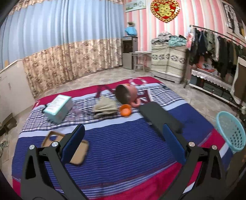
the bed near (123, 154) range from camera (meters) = 0.19
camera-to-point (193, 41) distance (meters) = 1.14
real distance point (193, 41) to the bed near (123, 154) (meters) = 1.98
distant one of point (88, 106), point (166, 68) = point (166, 68)
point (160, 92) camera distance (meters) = 0.41
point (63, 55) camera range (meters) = 1.71
